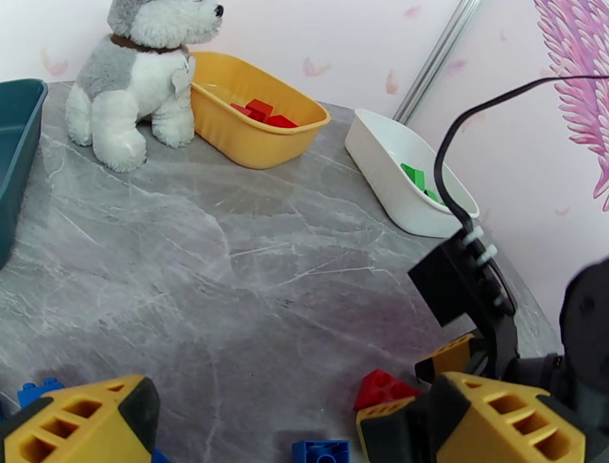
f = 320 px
### Relative to the gripper, is the white tray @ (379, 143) on the left? Return a boolean.
false

### How much reach is still needed along the approach axis to get level with the white tray?
36.6 centimetres

### Along the line the hand is pointing, how far ahead of the fingertips does the blue lego @ (305, 451) lie?
2.4 centimetres

### To aim at the blue lego @ (305, 451), where should the TCP go, across and up or down?
right by 0.4 centimetres, down by 9.9 centimetres

